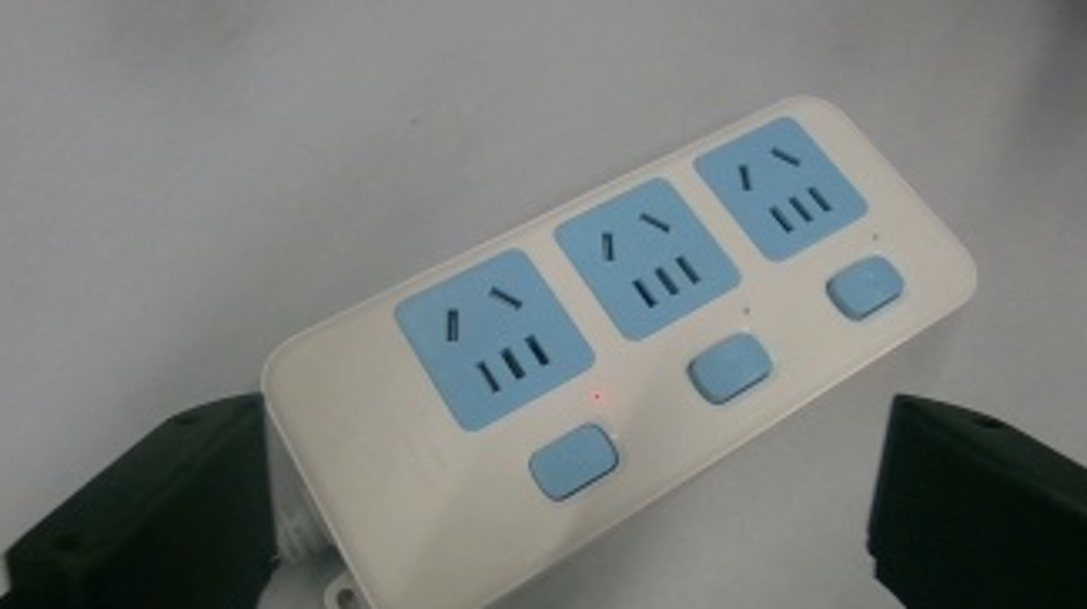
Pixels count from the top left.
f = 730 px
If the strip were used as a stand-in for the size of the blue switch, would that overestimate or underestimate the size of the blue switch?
overestimate
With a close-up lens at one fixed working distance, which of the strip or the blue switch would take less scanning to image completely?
the blue switch
